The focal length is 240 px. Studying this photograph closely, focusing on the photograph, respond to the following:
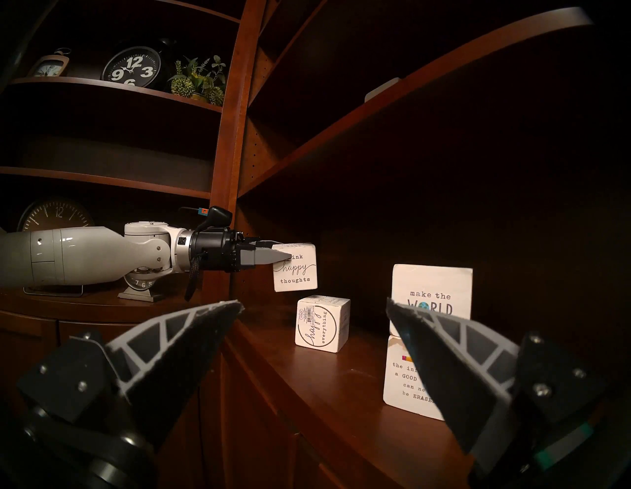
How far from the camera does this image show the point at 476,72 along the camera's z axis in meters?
0.14

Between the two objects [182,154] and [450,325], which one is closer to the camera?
[450,325]

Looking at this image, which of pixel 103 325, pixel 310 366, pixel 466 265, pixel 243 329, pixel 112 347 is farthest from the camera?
pixel 103 325

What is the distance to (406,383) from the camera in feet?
0.74

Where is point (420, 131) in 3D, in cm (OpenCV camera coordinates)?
(11.0, -11.0, 23.1)

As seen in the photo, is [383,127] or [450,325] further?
[383,127]

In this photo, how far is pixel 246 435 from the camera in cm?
38.9

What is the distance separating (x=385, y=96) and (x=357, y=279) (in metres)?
0.48

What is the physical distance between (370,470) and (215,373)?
579mm

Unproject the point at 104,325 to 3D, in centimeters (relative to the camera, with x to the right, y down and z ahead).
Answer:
(-50.4, 20.9, 49.9)

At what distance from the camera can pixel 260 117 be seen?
668 mm

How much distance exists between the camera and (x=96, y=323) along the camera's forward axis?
1.620ft

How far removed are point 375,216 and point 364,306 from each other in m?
0.22

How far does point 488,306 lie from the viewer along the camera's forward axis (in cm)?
34.6

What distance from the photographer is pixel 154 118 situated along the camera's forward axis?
69.6cm

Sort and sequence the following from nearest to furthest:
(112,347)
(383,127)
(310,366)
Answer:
(112,347) → (383,127) → (310,366)

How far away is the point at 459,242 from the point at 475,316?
12.6 centimetres

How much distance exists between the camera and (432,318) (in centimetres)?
8.4

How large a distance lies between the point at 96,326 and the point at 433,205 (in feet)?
2.65

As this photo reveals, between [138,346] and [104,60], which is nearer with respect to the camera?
[138,346]

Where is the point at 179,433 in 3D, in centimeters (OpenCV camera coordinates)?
(-40.1, 58.5, 60.7)

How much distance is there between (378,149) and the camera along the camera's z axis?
0.924 feet

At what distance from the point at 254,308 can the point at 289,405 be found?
0.41 meters
